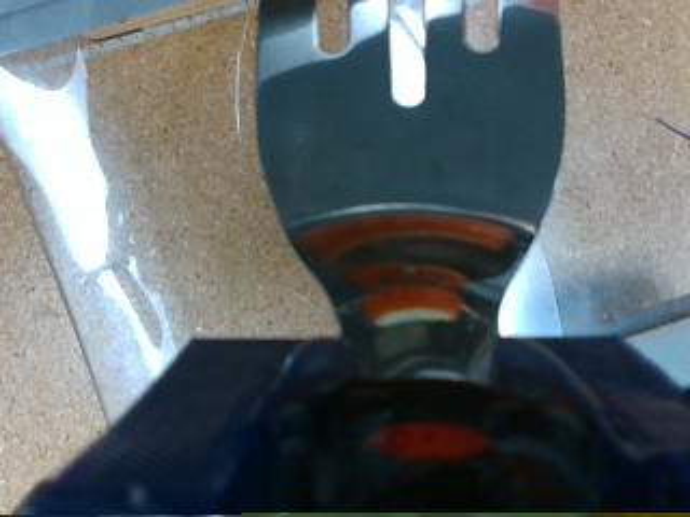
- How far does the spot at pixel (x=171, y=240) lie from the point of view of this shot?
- 0.248m
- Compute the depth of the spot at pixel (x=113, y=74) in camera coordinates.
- 0.243m
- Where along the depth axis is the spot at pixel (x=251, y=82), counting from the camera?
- 0.246m
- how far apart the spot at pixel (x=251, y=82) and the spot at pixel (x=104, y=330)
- 0.108m
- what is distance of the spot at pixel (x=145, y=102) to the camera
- 0.245m
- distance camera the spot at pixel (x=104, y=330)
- 0.249m
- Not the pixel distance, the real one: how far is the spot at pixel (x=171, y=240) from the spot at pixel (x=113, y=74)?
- 0.064m
